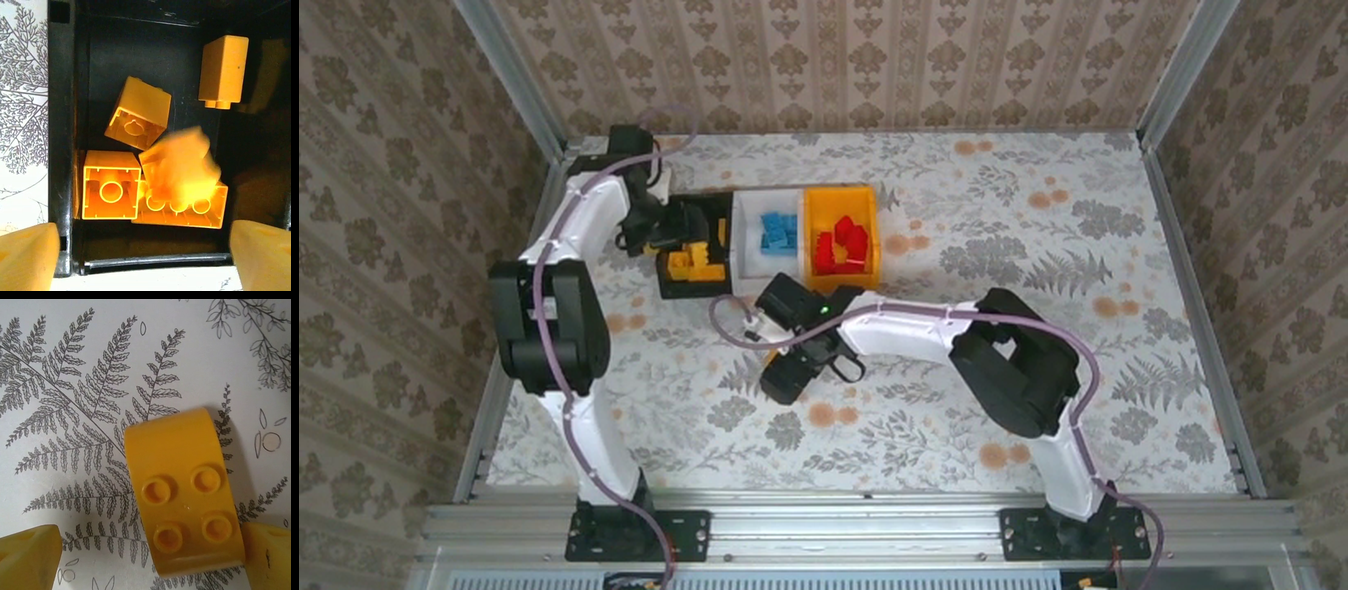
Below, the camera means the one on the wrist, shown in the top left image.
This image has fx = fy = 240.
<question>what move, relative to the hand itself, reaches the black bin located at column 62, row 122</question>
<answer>3.1cm left, 4.1cm up, 1.5cm forward</answer>
